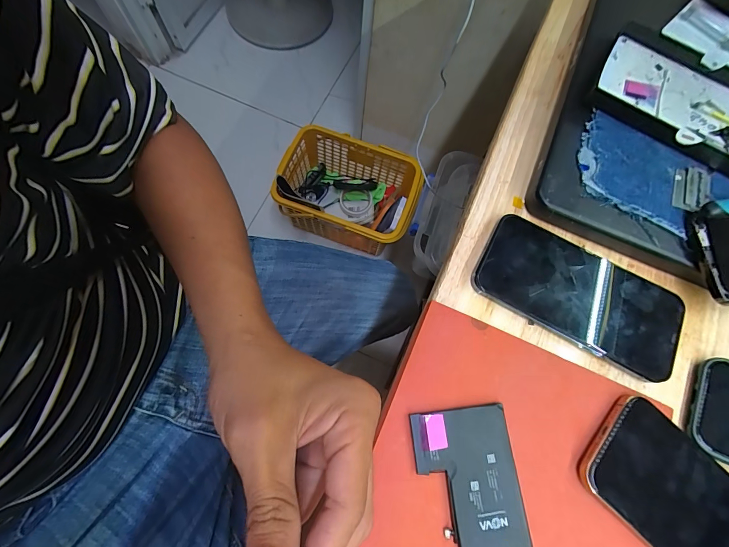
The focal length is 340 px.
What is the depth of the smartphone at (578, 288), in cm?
26.8
